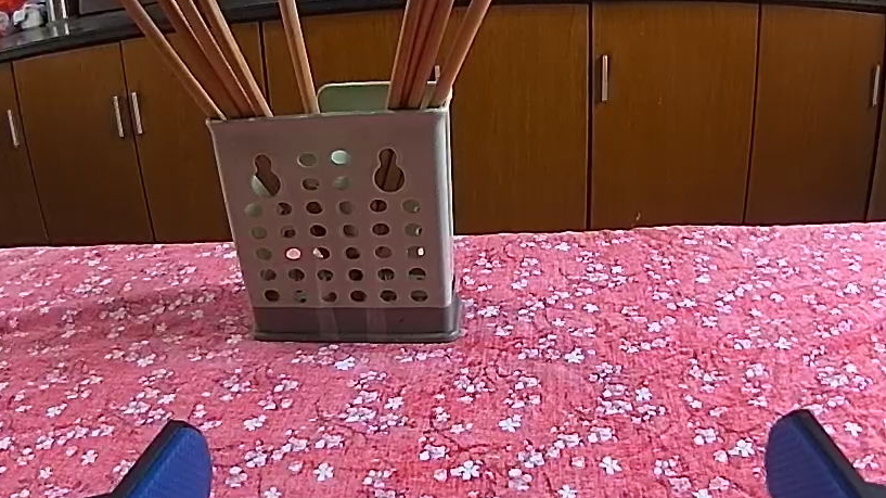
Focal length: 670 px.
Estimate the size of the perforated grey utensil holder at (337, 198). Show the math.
Real span ~ 15.2 cm
Opposite edges: (327, 85), (342, 341)
Span in pixels = sqrt((342 - 327)**2 + (341 - 85)**2) = 256 px
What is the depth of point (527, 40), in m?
1.445
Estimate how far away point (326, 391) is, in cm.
34.3
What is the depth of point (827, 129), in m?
1.535
